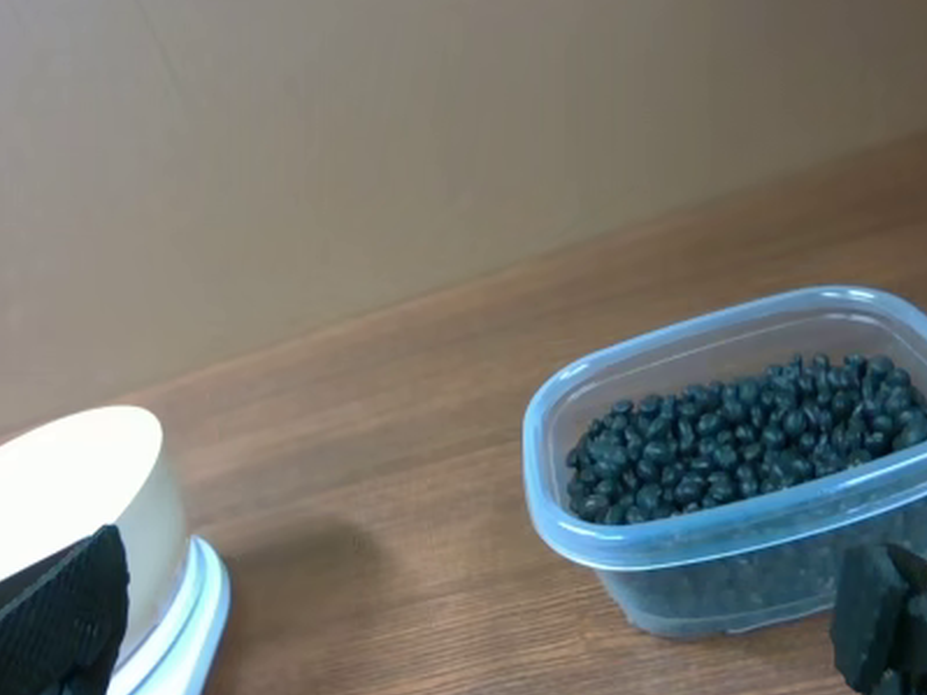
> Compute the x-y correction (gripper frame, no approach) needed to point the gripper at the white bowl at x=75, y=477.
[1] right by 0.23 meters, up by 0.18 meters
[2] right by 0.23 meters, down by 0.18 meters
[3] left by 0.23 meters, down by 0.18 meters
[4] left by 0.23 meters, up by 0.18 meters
[3] left by 0.23 meters, down by 0.18 meters
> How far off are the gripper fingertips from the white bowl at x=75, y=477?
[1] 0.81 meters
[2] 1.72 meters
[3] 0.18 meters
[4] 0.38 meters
[4] 0.38 meters
